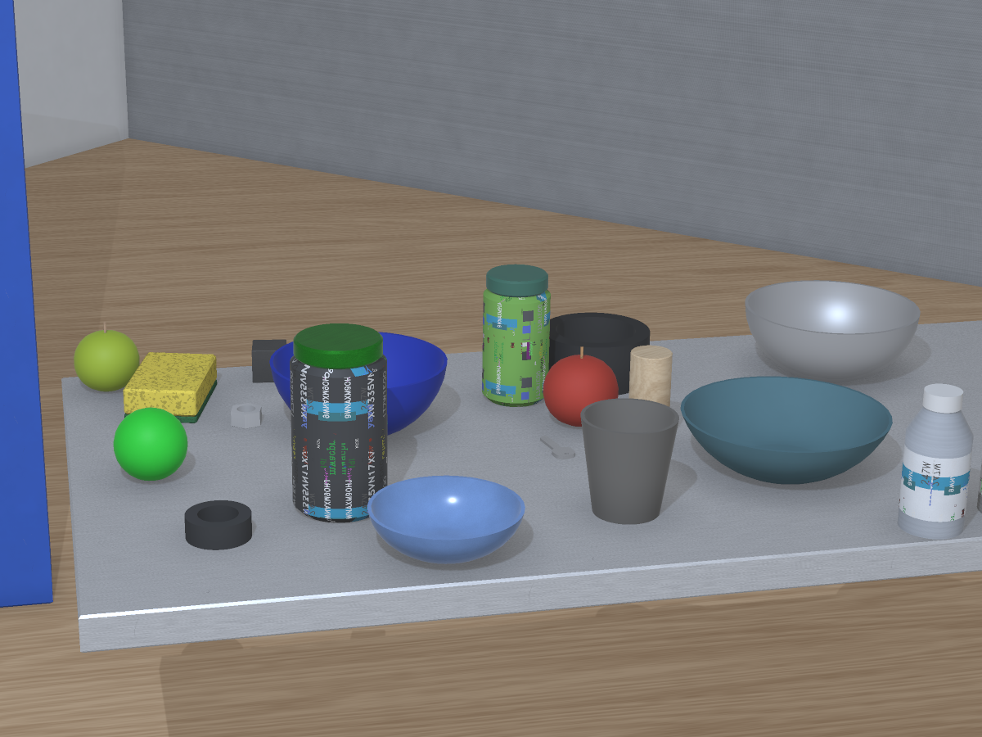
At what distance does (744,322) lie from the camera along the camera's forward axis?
4180 millimetres

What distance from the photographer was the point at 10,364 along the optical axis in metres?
2.784

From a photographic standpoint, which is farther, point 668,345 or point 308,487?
point 668,345

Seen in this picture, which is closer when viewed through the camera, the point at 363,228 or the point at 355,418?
the point at 355,418

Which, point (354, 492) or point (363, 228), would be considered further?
point (363, 228)

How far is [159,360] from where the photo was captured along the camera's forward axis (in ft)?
6.041

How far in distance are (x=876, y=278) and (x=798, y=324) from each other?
2569mm

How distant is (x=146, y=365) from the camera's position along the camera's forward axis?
1828mm

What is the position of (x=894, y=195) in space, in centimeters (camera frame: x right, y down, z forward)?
(90.6, -38.8, 447.9)

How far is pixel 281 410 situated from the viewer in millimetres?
1811

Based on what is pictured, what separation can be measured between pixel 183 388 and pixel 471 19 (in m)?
3.280

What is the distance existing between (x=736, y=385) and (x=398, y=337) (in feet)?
1.013

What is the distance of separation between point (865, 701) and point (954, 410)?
1.221 m

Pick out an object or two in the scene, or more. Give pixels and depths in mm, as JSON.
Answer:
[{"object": "cup", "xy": [628, 457], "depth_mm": 1559}]

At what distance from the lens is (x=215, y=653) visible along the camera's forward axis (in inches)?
109.73

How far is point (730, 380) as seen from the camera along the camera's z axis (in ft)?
5.781

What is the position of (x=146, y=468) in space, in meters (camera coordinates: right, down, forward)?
(-0.281, 0.082, 1.628)

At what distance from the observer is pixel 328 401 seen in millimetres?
1542
